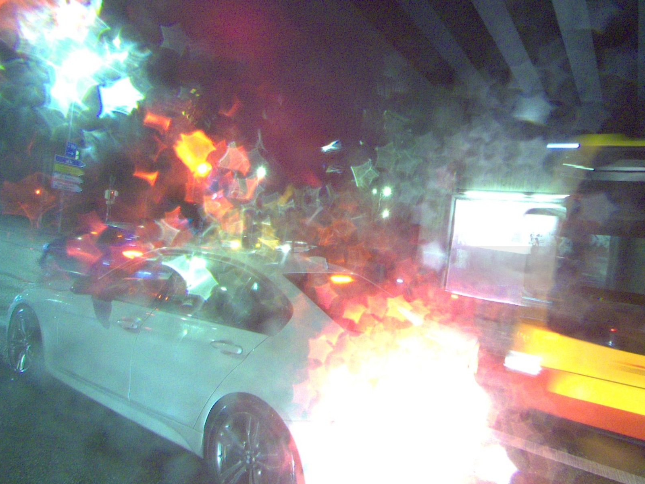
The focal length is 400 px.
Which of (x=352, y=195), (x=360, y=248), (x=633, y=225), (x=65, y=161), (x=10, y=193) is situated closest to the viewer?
(x=633, y=225)

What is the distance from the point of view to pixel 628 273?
11.3ft

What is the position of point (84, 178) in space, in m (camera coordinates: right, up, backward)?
(-15.08, 3.84, -25.78)

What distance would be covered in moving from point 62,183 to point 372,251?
20.4 m

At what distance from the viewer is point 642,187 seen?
11.3 ft

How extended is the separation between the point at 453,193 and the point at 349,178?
91.0ft

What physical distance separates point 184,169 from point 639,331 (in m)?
62.4

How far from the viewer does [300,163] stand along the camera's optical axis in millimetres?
29975

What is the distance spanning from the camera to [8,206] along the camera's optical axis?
145 ft

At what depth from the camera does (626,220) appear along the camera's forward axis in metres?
3.44

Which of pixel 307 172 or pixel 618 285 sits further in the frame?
pixel 307 172

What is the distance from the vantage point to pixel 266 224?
7202 cm

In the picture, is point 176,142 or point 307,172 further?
point 176,142

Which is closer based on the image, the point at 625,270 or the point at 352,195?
the point at 625,270

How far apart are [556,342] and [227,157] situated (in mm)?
64334

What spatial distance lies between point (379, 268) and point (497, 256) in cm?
335

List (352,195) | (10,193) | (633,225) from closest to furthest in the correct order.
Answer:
(633,225), (352,195), (10,193)

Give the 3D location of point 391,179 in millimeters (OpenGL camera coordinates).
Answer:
(6422, 5594, -36820)

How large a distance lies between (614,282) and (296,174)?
26.4 meters

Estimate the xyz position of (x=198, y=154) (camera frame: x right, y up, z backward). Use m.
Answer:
(-20.01, 13.60, -65.08)

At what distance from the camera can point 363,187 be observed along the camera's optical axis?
3603cm

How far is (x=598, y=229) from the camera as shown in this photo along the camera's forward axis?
3.53 m

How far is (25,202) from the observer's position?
45.3 metres
